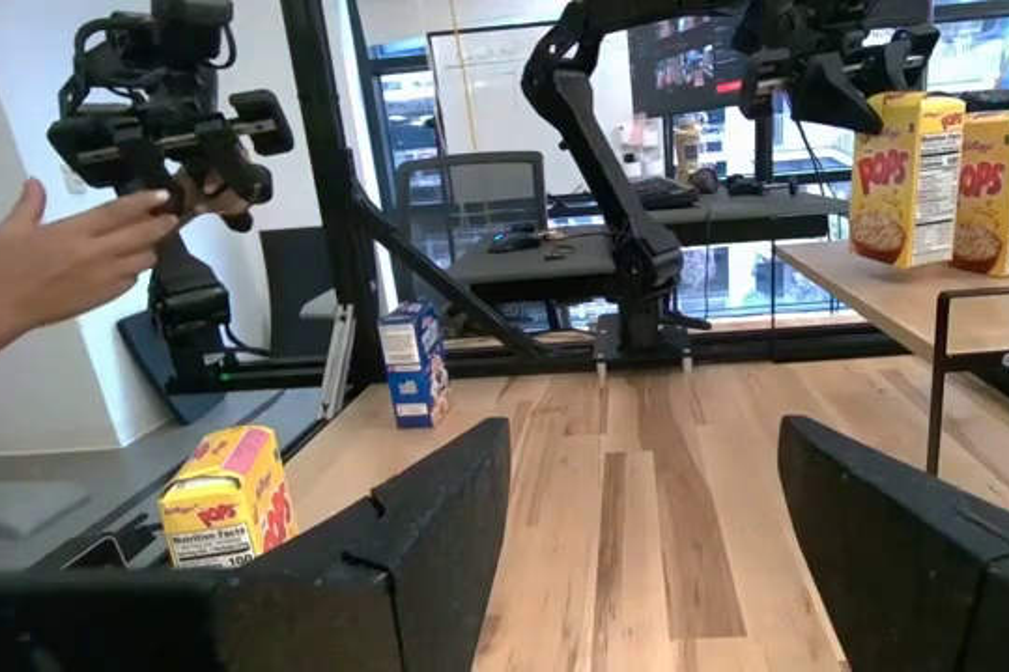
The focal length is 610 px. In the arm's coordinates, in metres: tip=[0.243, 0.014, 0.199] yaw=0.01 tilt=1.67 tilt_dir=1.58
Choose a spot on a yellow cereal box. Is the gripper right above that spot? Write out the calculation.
Yellow cereal box: pixel (905, 157)
Spot straight below the gripper: below the image
Gap right in the image ≈ 0.224 m
Gap up in the image ≈ 0.373 m
Image right, in the arm's axes = (cos(yaw), sin(yaw)) = (cos(0.01), sin(0.01)) = (1.000, 0.010)
Image up, in the arm's axes = (-sin(yaw), cos(yaw)) = (-0.010, 1.000)
Move = gap right × image right + gap up × image up = 0.224 × (1.000, 0.010) + 0.373 × (-0.010, 1.000) = (0.220, 0.375) m
Target = tip + move = (0.243, 0.014) + (0.220, 0.375) = (0.463, 0.389) m
Length of the move = √(0.220² + 0.375²) = 0.435 m
Lined up (within 0.02 m)? 0.435 ≥ 0.02, so no
